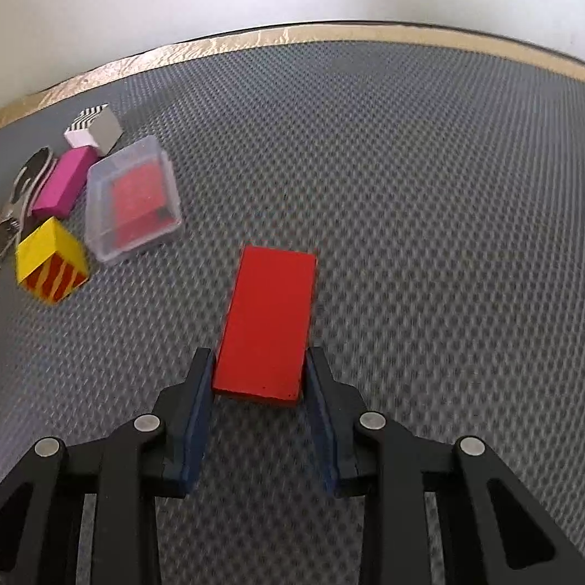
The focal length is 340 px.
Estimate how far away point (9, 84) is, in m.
0.385
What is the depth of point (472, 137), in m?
0.176
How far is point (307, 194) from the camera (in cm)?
17.5
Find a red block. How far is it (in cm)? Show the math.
Location: (268, 314)
Opposite edges: (226, 319), (308, 331)
Apparent size = √((308 - 226)² + (331 - 319)²) = 83 px
Real size ≈ 2.9 cm
Depth = focal length · real size / apparent size = 340 · 2.9 / 83 = 11.9 cm
